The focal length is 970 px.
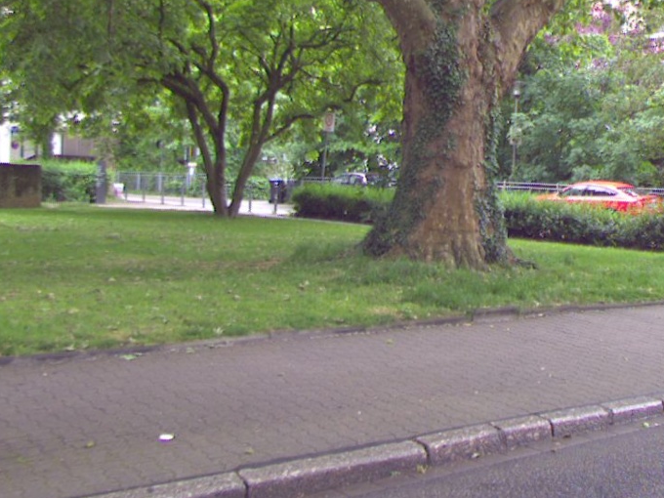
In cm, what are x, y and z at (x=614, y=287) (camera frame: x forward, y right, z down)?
(1155, 344, 45)

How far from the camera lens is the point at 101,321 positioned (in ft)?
27.4

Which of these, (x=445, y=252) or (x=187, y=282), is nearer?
(x=187, y=282)

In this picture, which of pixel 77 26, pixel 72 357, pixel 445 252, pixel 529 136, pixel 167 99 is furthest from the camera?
pixel 529 136

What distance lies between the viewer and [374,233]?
12.4 metres

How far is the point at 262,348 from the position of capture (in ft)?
26.6

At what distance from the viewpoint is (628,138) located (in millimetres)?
30021

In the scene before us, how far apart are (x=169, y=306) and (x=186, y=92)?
56.4 feet

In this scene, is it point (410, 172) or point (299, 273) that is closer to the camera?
point (299, 273)

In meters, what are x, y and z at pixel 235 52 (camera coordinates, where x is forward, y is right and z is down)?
(31.38, -3.05, -6.11)

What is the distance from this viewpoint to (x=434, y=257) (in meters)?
11.9

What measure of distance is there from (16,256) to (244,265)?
10.9 feet

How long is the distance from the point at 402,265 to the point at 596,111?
24.3 meters

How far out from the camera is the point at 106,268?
12060 mm

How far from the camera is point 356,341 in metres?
8.48

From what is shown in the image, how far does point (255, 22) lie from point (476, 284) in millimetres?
15747

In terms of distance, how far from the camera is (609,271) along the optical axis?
12.7m

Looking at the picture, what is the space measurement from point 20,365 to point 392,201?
248 inches

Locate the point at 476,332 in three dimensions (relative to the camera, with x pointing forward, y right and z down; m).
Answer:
(9.11, 1.37, 0.76)

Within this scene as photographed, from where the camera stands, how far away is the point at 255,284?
10.6 meters

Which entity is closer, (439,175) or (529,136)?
(439,175)

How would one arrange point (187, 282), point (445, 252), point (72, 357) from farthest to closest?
point (445, 252) → point (187, 282) → point (72, 357)

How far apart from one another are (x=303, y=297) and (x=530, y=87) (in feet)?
87.5
